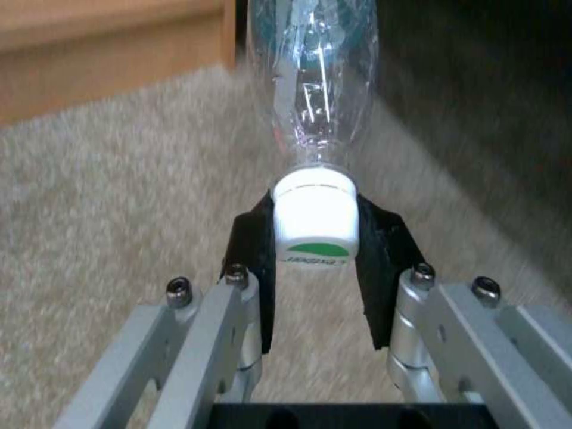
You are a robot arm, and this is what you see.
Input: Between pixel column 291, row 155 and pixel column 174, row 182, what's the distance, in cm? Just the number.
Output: 18.1
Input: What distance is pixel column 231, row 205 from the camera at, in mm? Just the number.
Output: 259
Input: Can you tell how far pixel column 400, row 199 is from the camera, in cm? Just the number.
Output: 28.0
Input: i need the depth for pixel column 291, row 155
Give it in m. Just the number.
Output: 0.115
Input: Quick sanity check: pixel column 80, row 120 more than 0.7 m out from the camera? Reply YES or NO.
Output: NO
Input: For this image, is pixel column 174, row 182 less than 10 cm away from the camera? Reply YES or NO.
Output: NO
